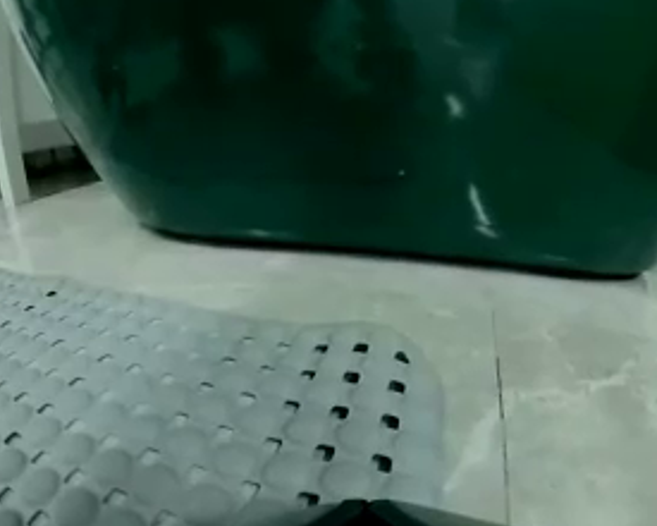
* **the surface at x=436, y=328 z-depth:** 11.0 in
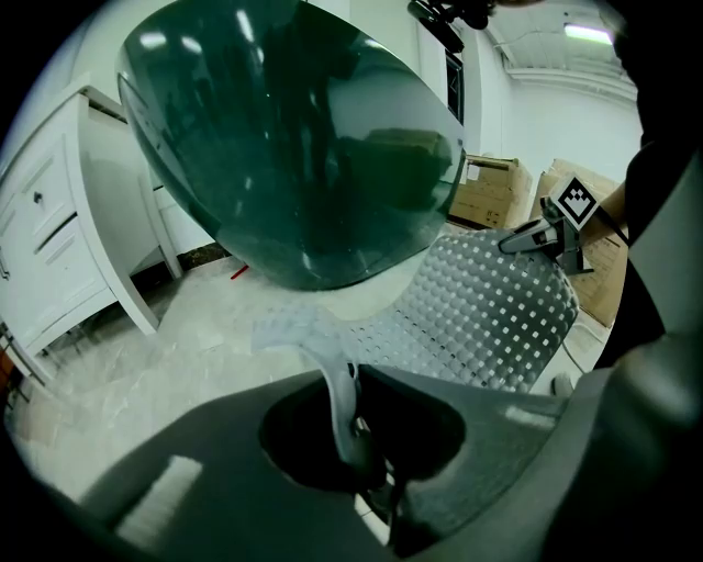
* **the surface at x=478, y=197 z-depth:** 38.9 in
